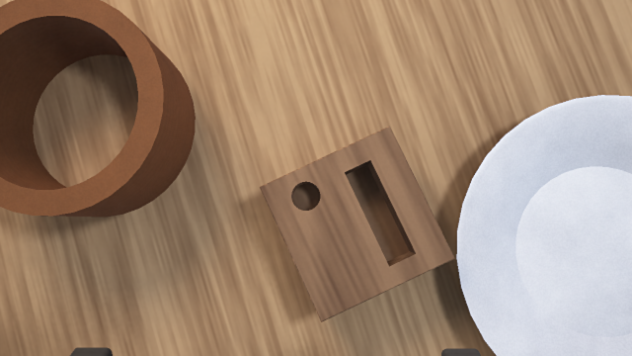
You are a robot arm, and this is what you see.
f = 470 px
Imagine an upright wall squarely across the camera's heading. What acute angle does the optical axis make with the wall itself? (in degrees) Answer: 5°.
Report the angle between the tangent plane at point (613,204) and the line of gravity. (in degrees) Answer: 90°.
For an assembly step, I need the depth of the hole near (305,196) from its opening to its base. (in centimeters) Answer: 1 centimetre.
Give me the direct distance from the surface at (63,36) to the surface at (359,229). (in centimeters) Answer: 17 centimetres.
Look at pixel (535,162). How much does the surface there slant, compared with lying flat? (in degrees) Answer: 24°.
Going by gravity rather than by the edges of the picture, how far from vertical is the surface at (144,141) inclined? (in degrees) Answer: 90°.
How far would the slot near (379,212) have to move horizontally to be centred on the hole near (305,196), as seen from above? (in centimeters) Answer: 3 centimetres.
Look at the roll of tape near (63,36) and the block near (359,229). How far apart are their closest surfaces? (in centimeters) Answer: 5 centimetres.
